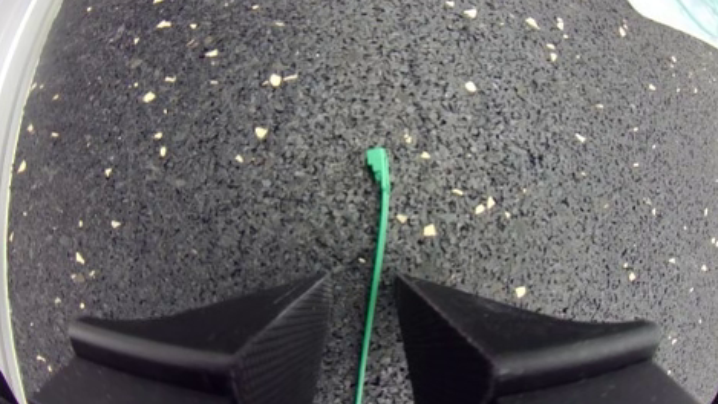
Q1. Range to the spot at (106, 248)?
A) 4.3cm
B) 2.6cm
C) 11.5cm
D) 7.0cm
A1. C

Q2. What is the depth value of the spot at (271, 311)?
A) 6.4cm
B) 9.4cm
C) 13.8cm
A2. A

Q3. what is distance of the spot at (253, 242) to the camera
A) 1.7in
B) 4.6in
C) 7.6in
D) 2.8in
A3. B

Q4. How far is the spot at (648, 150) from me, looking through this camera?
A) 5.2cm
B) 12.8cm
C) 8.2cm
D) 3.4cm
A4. B

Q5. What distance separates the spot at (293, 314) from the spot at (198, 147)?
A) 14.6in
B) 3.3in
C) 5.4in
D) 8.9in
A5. B

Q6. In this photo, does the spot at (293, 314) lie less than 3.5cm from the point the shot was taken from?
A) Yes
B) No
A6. B

